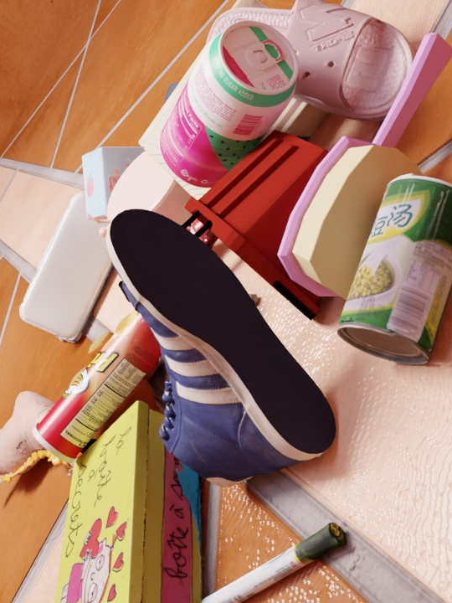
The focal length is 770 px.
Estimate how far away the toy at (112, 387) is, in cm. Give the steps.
Edge pixels: (149, 328), (68, 439)
True size ≈ 14.9 cm
Size in the image = √((149 − 68)² + (439 − 328)²) = 137 px
Distance = focal length × true size ÷ size in the image = 770 × 14.9 ÷ 137 = 83.7 cm
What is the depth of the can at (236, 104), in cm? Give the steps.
Edge pixels: (273, 28), (185, 183)
True size ≈ 16.8 cm
Size in the image = √((273 − 185)² + (183 − 28)²) = 178 px
Distance = focal length × true size ÷ size in the image = 770 × 16.8 ÷ 178 = 72.7 cm
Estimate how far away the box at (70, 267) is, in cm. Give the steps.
Edge pixels: (83, 195), (25, 322)
True size ≈ 20.7 cm
Size in the image = √((83 − 25)² + (322 − 195)²) = 140 px
Distance = focal length × true size ÷ size in the image = 770 × 20.7 ÷ 140 = 113.8 cm
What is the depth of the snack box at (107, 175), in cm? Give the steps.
Edge pixels: (136, 146), (95, 220)
True size ≈ 11.8 cm
Size in the image = √((136 − 95)² + (220 − 146)²) = 85 px
Distance = focal length × true size ÷ size in the image = 770 × 11.8 ÷ 85 = 106.9 cm
